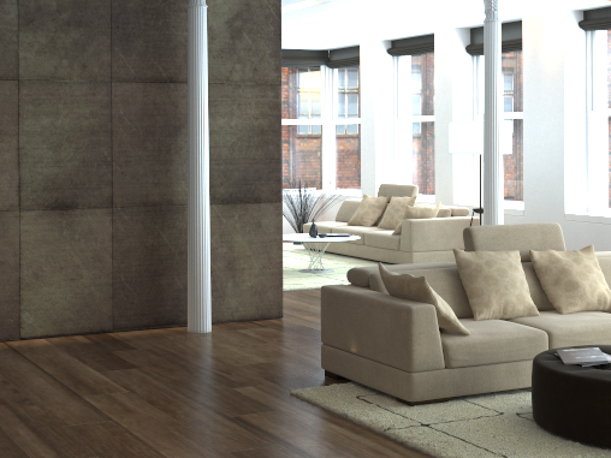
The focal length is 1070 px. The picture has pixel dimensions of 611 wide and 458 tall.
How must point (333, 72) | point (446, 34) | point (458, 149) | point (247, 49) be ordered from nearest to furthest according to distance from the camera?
point (247, 49), point (458, 149), point (446, 34), point (333, 72)

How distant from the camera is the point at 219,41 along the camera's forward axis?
345 inches

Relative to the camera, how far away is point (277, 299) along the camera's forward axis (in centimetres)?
921

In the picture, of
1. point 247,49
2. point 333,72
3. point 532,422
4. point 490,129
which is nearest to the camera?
point 532,422

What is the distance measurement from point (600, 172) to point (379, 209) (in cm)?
291

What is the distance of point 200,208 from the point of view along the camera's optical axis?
27.7ft

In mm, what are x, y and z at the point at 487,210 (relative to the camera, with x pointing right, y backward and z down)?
(1649, -9941, -173)

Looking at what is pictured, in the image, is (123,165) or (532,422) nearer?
(532,422)

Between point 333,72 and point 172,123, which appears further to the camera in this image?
point 333,72

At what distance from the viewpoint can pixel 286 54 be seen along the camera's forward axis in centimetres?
1702

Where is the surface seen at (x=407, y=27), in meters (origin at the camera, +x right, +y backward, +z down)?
(1.32, -13.96, -2.64)

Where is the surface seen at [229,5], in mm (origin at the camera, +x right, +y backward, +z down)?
(-633, -8782, -1866)

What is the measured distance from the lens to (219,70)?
879 cm

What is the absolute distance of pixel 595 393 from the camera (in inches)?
213

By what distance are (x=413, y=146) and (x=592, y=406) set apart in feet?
34.0

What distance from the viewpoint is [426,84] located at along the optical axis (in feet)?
50.2

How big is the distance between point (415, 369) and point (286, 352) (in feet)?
5.82

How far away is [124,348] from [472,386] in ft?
8.99

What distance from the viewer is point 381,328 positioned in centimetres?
638

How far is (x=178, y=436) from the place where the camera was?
5.57 m

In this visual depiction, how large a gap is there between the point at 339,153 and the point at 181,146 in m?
8.85

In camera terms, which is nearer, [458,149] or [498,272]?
[498,272]

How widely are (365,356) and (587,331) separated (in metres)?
1.39
